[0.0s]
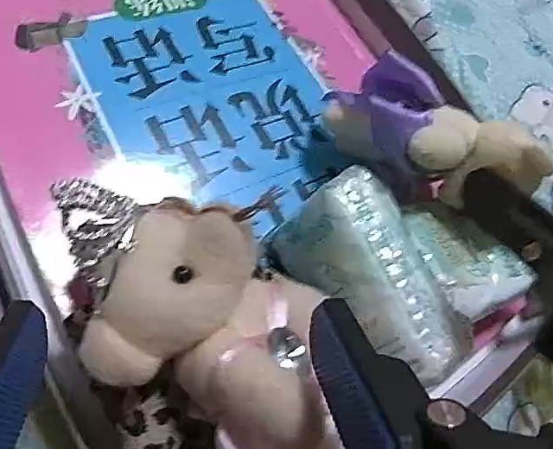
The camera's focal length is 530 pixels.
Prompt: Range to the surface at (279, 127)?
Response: Around 0.242 metres

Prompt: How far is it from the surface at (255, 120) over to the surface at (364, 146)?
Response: Around 0.052 metres

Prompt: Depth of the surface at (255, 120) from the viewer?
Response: Around 0.239 metres

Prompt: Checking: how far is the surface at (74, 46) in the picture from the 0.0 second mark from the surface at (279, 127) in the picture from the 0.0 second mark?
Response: Around 0.102 metres

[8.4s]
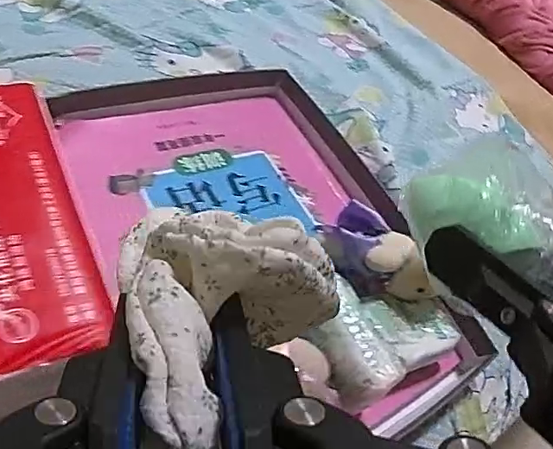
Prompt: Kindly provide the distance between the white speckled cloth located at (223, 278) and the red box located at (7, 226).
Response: Around 0.162 metres

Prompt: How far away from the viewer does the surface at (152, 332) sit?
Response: Around 0.095 metres

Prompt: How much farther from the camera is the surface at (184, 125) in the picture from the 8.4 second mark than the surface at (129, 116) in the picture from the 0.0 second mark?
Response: 0.194 metres

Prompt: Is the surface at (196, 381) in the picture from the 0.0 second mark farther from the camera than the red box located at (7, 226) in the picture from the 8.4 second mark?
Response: No

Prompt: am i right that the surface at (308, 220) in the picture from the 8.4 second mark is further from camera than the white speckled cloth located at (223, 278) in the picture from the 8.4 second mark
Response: Yes

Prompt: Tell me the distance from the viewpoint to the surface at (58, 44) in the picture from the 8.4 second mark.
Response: Around 0.434 metres

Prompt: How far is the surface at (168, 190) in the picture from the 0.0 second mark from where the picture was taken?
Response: Around 0.209 metres

